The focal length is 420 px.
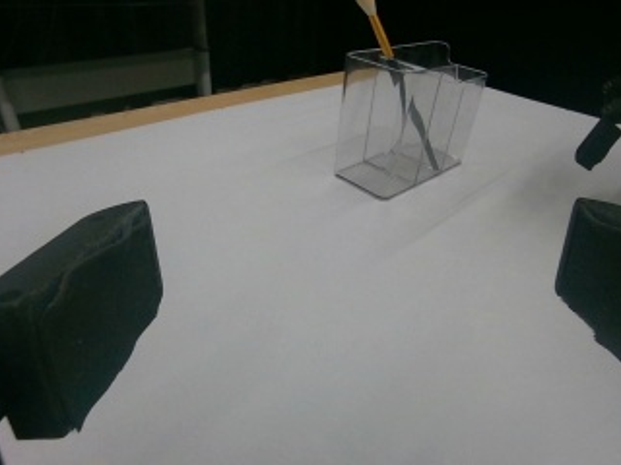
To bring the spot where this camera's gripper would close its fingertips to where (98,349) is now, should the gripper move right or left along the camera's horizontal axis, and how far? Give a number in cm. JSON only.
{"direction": "left", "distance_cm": 4.4}

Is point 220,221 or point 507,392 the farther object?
point 220,221

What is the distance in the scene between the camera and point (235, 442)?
17.2 cm

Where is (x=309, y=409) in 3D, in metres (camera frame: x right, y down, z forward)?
(0.000, 0.078, 0.185)

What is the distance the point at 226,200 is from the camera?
32.5cm

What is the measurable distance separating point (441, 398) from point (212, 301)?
0.129 meters

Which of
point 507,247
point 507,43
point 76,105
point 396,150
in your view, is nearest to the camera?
point 507,247

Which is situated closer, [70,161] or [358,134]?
[358,134]

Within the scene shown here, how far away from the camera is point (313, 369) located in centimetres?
20.3

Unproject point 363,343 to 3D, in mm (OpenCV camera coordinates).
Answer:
(28, 58, 218)

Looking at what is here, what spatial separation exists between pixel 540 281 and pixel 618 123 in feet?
0.556

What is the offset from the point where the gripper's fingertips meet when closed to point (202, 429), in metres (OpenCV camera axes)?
(-0.054, 0.086, 0.069)

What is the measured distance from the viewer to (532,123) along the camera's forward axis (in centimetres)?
52.7

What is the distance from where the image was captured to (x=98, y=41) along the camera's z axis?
1.665 m

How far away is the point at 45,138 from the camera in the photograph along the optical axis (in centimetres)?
43.3

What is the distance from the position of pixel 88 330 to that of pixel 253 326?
15.9cm

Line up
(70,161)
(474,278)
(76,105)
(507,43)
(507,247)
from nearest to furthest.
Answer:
(474,278), (507,247), (70,161), (507,43), (76,105)

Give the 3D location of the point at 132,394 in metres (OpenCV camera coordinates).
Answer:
(-0.077, 0.071, 0.187)

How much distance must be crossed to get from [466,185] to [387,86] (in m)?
0.128

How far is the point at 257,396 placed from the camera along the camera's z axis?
0.190 meters

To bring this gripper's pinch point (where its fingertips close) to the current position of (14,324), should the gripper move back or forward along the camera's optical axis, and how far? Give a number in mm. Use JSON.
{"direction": "back", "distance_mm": 51}

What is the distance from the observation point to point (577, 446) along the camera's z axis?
0.579 ft

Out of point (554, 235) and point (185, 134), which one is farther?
point (185, 134)

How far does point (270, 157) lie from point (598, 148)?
0.284 meters

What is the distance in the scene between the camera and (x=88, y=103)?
1661mm

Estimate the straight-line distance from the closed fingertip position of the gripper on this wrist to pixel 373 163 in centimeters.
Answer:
24.2
